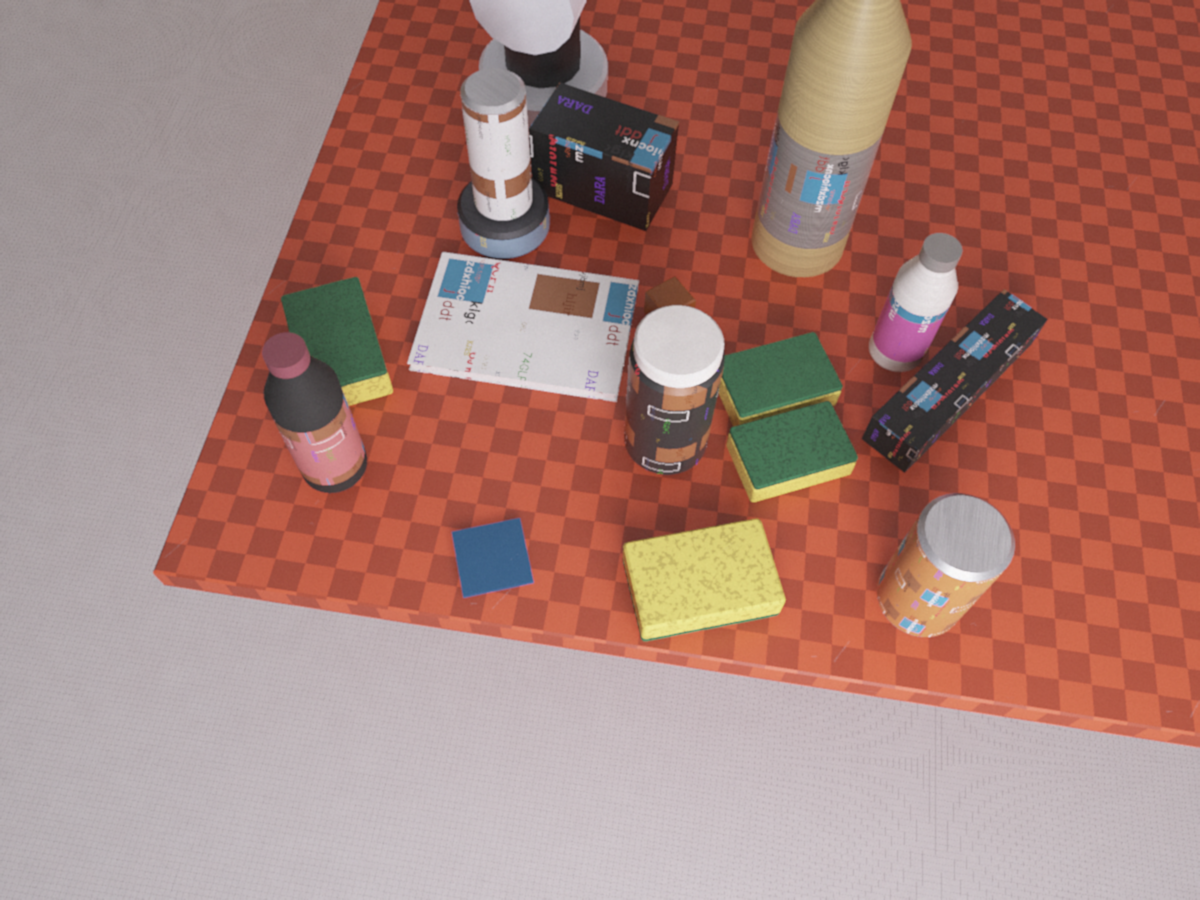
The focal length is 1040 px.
What's the length of the vector from the can at (497, 142) to the point at (286, 400)? Round it. Say it as you would aloud.
Twenty-nine centimetres
How far into the scene is the box at (603, 155), counting from the camera? Round it. Say it as you would aloud.
Ninety-three centimetres
I want the one farther from the camera, the can at (497, 142) or the point at (679, 363).
The can at (497, 142)
Compared to the point at (286, 400), how much farther from the lens is the sponge at (340, 336)? Round it. Say it as you would aloud.
Fourteen centimetres
What's the distance to the point at (1034, 323) from the camera position? Round it. Say it as you would aloud.
Ninety centimetres
Give an estimate of the distance between the point at (362, 326) and the sponge at (340, 336). Round it. Say it as you would aloud.
Two centimetres
What depth does the camera see the point at (598, 201) at? Round it. Say it as you would aloud.
Ninety-eight centimetres
distance camera the point at (501, 791)
Round it. Say it as you would aloud.
One hundred fifty-one centimetres
